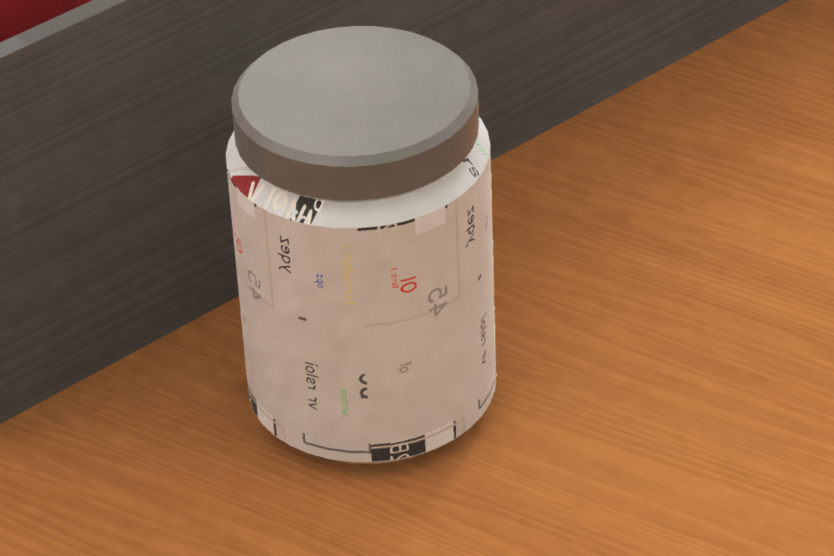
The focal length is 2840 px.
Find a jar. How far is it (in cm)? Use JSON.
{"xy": [363, 243], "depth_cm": 76.0}
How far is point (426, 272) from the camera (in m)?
0.772
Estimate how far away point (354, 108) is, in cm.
76.6
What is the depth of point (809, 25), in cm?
99.0
